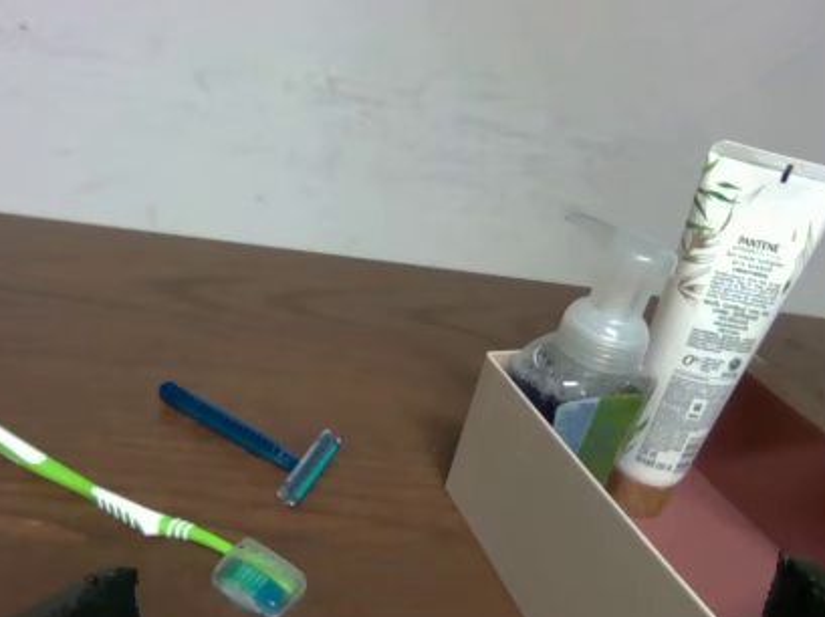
Question: Would a sideways shift to the camera's right take the gripper toward or away from the tube located at (769, 198)?
A) toward
B) away from
Answer: A

Question: Pushing the tube located at (769, 198) away from the blue handle located at (178, 396): right or left, camera view?
A) left
B) right
Answer: B

Question: Trimming the picture strip by strip from its top, does the blue handle located at (178, 396) survive longer than the tube located at (769, 198)?
A) yes
B) no
Answer: A

